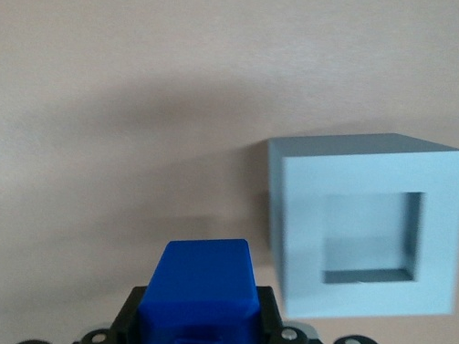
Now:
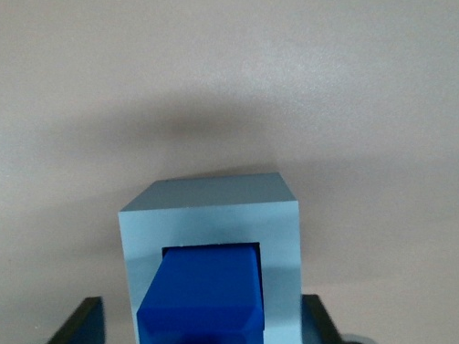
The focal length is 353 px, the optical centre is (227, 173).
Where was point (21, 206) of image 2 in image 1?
[146, 172]
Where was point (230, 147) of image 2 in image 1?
[362, 108]
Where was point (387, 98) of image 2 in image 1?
out of view
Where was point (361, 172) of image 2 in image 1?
out of view
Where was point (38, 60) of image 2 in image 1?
[169, 21]
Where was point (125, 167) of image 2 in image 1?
[255, 130]
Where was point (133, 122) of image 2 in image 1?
[266, 84]
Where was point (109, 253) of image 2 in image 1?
[235, 218]
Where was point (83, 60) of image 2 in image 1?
[216, 20]
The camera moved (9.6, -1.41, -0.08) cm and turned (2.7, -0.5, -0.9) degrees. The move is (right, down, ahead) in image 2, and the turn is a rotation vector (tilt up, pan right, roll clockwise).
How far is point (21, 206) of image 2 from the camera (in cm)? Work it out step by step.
Match in image 1: (146, 172)
Lens distortion: small
Without the rotation = (146, 172) rotated by (-2.7, 0.5, 0.9) degrees = (149, 187)
Parallax in x = 149 - 21 = 128 px
Pixels from centre = 149 - 227 = -78 px
Depth = (focal length × move right - pixels from centre × move ahead) / parallax = (353 × 9.6 - (-78) × (-0.08)) / 128 = (3388.8 - 6.24) / 128 = 3382.56 / 128 = 26.4 cm
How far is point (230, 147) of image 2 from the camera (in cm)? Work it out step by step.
Match in image 1: (362, 108)
Lens distortion: small
Without the rotation = (362, 108) rotated by (-2.7, 0.5, 0.9) degrees = (365, 127)
Parallax in x = 365 - 230 = 135 px
Pixels from centre = 365 - 227 = 138 px
Depth = (focal length × move right - pixels from centre × move ahead) / parallax = (353 × 9.6 - 138 × (-0.08)) / 135 = (3388.8 - (-11.04)) / 135 = 3399.84 / 135 = 25.2 cm
